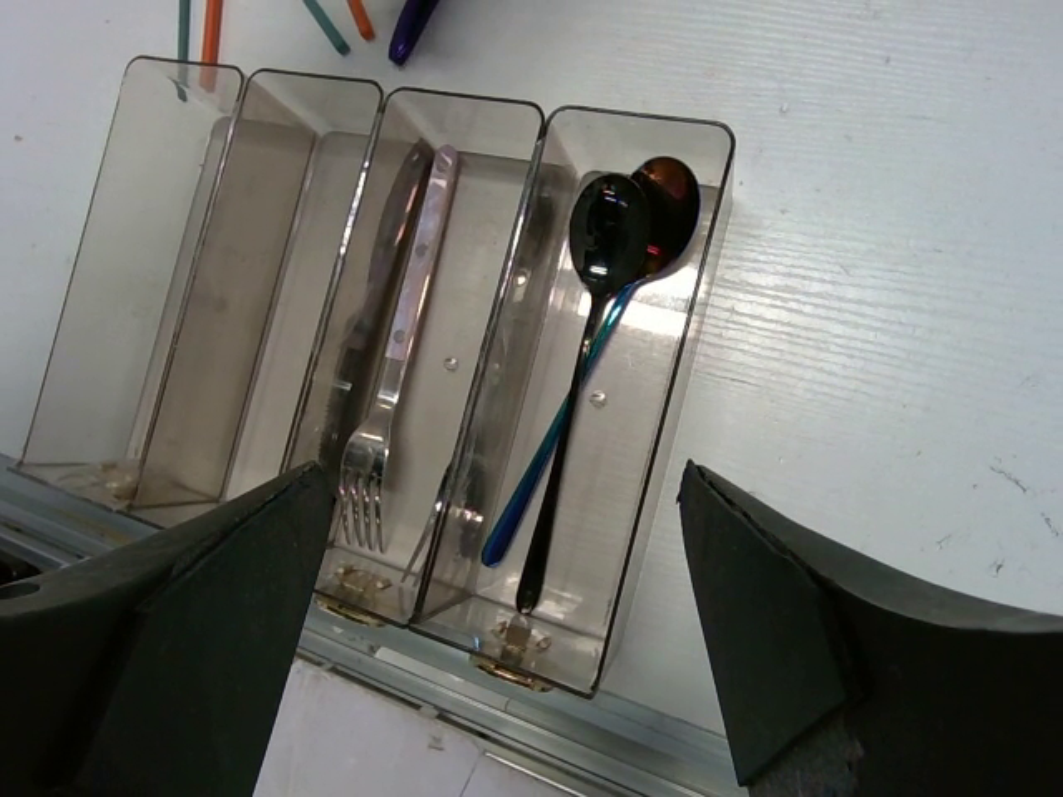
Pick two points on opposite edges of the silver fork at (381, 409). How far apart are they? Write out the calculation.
Actual size ≈ 17.7 cm
Opposite edges: (355, 544), (420, 211)
Apparent size = √((420 - 355)² + (544 - 211)²) = 339 px
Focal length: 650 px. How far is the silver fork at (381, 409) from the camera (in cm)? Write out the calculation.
Distance = focal length · actual size / apparent size = 650 · 17.7 / 339 = 33.9 cm
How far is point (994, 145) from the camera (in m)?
0.275
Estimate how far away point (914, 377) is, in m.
0.277
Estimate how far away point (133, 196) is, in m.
0.379
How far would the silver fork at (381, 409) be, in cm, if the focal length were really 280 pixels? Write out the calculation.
Distance = focal length · actual size / apparent size = 280 · 17.7 / 339 = 14.6 cm
